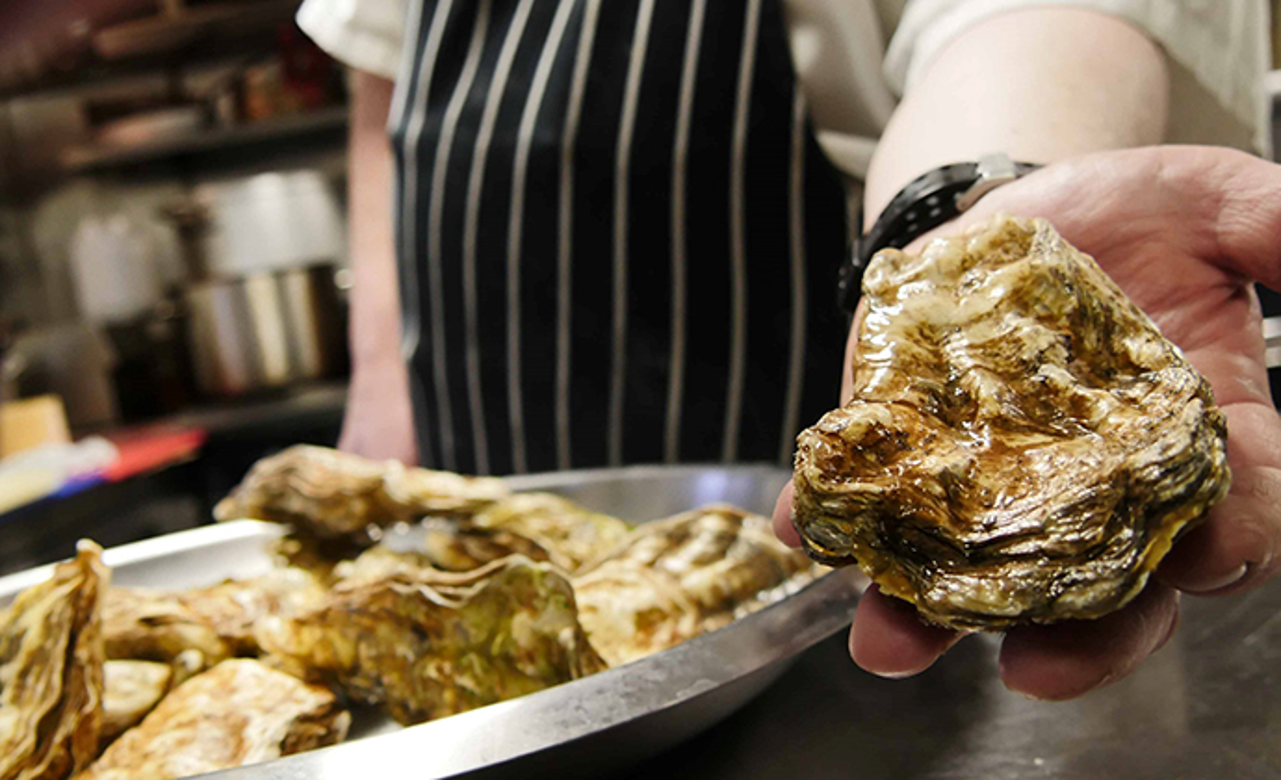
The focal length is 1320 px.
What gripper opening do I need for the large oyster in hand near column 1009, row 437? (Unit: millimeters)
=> 103 mm
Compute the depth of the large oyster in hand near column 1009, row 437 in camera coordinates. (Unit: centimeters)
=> 33 cm
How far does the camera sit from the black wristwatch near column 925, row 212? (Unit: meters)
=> 0.38 m
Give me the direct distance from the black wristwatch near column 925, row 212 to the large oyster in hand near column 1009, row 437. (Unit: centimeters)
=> 9 cm
